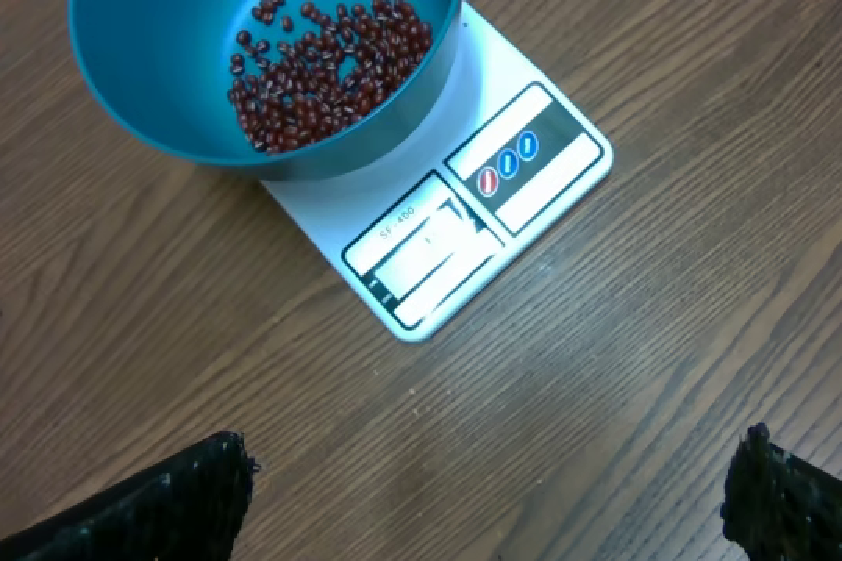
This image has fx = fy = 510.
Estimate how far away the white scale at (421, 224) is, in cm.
27.1
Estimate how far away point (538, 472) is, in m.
0.257
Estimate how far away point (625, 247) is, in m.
0.274
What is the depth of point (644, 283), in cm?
27.0
